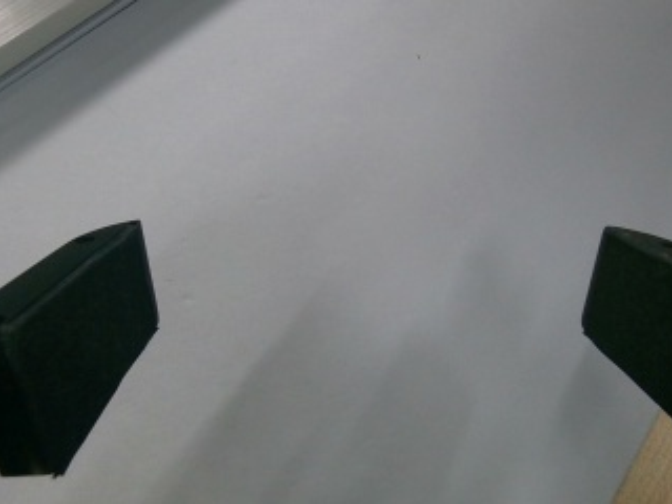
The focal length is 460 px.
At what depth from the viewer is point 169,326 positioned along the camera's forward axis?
0.14 meters

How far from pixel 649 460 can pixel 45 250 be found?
7.42 inches

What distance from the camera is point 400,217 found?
0.15 meters

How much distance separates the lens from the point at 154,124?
0.594 ft

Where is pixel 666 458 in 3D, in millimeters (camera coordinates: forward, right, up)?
(110, 81, -51)

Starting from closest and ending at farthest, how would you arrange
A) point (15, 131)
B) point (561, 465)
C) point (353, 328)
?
point (561, 465) → point (353, 328) → point (15, 131)

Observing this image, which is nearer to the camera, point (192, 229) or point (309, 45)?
point (192, 229)

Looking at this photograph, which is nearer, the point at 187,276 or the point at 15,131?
the point at 187,276

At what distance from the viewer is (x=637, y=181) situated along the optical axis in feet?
0.49

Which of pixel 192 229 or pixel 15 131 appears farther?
pixel 15 131

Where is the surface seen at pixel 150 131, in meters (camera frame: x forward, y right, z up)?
(0.179, -0.073, 0.048)

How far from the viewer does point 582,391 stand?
0.12 metres

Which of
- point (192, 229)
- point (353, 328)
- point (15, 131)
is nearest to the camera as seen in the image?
point (353, 328)

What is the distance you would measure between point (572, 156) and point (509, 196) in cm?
2.9

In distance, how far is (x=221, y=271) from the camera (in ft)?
0.47

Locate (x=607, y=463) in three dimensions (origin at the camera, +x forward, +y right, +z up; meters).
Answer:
(0.109, 0.066, -0.051)

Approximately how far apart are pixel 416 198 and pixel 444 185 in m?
0.01

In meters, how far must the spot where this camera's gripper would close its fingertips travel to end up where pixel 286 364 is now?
0.04

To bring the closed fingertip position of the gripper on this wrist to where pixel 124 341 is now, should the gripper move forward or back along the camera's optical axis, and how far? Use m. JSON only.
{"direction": "back", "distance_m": 0.028}

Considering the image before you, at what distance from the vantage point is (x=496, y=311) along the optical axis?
0.13 meters

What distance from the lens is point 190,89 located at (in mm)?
189

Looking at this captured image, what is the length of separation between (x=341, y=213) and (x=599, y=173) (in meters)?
0.09

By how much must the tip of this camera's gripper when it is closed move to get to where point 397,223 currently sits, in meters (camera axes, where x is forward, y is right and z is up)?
(0.036, 0.010, 0.011)

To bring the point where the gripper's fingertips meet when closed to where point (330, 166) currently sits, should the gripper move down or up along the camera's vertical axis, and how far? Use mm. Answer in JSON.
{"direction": "up", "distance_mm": 32}

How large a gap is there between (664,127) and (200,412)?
18.0 centimetres

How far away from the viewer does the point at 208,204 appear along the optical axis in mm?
158
